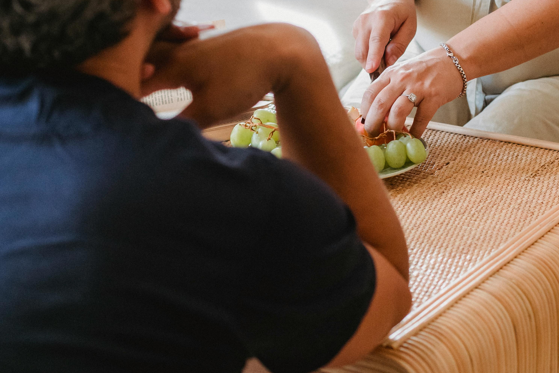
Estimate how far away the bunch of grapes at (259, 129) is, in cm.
267.5
